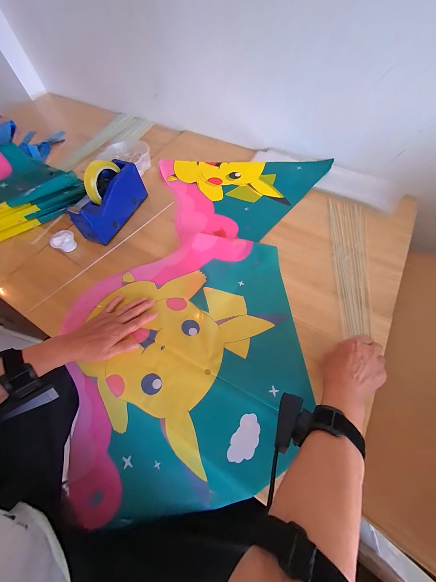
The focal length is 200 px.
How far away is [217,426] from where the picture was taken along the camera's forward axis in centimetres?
32.9

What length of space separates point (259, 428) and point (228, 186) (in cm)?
59.6

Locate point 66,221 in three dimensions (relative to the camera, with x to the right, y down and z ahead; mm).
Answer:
(-417, -191, 563)

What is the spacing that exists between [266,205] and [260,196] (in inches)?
1.61

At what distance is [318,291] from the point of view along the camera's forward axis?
0.440 meters

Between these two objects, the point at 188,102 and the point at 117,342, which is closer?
the point at 117,342

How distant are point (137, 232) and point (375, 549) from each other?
115.8 cm

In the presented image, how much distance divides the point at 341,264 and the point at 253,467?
0.426 meters

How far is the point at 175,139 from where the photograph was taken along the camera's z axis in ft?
2.386

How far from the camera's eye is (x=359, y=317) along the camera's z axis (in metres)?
0.408

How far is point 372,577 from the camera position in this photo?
0.411 meters

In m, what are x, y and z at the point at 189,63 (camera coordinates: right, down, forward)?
(-0.108, -0.877, 0.789)

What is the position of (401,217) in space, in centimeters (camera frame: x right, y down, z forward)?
(47.0, -18.9, 52.3)

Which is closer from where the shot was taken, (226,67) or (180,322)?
(180,322)

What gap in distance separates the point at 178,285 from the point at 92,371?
22.7 centimetres

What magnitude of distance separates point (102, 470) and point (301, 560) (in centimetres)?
38.4

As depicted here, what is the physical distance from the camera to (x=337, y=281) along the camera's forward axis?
447mm

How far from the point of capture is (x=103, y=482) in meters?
0.377

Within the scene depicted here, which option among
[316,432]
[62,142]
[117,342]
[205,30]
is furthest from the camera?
[62,142]

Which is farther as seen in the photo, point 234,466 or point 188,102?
point 188,102

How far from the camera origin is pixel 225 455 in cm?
31.3

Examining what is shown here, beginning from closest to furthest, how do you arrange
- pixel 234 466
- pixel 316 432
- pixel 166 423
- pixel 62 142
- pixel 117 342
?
pixel 316 432 < pixel 234 466 < pixel 166 423 < pixel 117 342 < pixel 62 142

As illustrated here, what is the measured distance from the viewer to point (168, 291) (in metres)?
0.448
